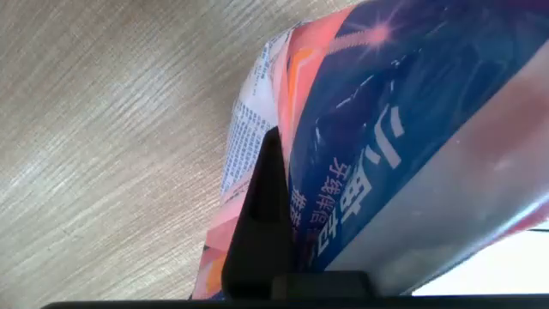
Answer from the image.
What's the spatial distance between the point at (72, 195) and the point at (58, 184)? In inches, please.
0.5 inches.
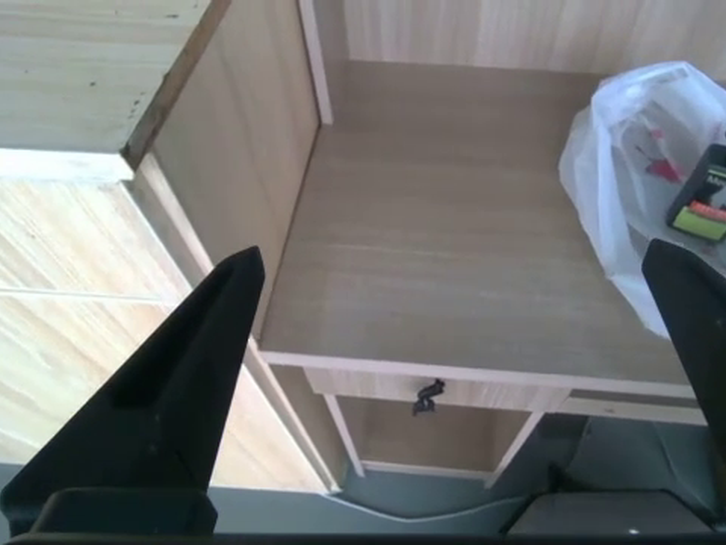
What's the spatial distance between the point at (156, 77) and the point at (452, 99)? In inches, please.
18.3 inches.
